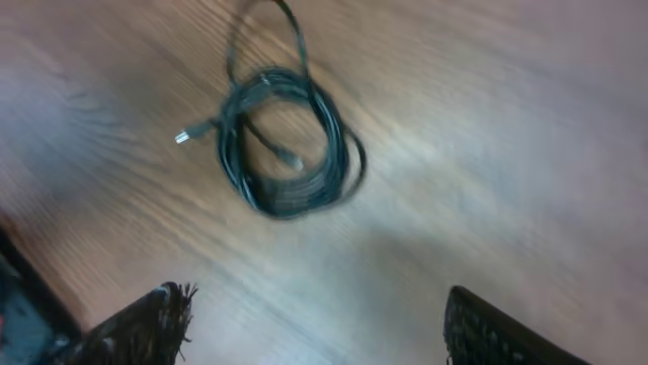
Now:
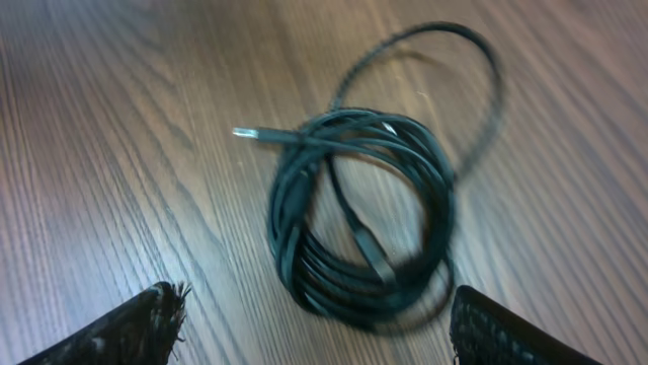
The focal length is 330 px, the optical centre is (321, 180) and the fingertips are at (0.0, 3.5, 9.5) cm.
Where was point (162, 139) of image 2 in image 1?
[150, 176]
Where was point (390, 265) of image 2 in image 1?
[318, 166]
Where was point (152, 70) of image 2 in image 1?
[121, 139]
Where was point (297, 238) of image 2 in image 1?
[253, 183]
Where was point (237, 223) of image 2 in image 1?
[219, 197]
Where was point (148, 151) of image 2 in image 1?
[147, 188]
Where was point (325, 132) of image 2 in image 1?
[233, 106]
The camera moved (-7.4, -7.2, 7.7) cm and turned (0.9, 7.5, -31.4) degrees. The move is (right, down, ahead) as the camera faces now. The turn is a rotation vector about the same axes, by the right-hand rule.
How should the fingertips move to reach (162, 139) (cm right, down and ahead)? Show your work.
Same point in image 1: (150, 176)
Lens distortion: small
Corrected for the turn = (150, 176) rotated by (-0.9, -7.5, 31.4) degrees = (122, 74)
Shift in y = 74 − 139 = -65 px
Pixels from centre = 74 − 180 = -106 px
Depth = (focal length × move down − pixels from centre × move ahead) ÷ shift = (330 × (-7.2) − (-106) × 7.7) ÷ (-65) = (-2376 − (-816.2)) ÷ (-65) = -1559.8 ÷ (-65) = 24.0 cm
Right of the camera = (x − centre x) × depth ÷ focal length = (162 − 321) × 24.0 ÷ 330 = -11.6 cm
Down from the camera = (y − centre y) × depth ÷ focal length = (139 − 180) × 24.0 ÷ 330 = -3.0 cm
Offset = (right, down, depth) − fingertips = (-11.6, -3.0, 24.0) − (0.0, 3.5, 9.5) = (-11.6, -6.5, 14.5) cm
Between the fingers? no
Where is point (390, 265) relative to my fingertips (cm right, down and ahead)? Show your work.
Same point in image 1: (318, 166)
Lens distortion: small
Corrected for the turn = (318, 166) rotated by (-0.9, -7.5, 31.4) degrees = (283, 160)
Shift in x = 283 − 390 = -107 px
Pixels from centre = 283 − 321 = -38 px
Depth = (focal length × move right − pixels from centre × move ahead) ÷ shift = (330 × (-7.4) − (-38) × 7.7) ÷ (-107) = (-2442 − (-292.6)) ÷ (-107) = -2149.4 ÷ (-107) = 20.1 cm
Right of the camera = (x − centre x) × depth ÷ focal length = (390 − 321) × 20.1 ÷ 330 = 4.2 cm
Down from the camera = (y − centre y) × depth ÷ focal length = (265 − 180) × 20.1 ÷ 330 = 5.2 cm
Offset = (right, down, depth) − fingertips = (4.2, 5.2, 20.1) − (0.0, 3.5, 9.5) = (4.2, 1.7, 10.6) cm
Between the fingers? no
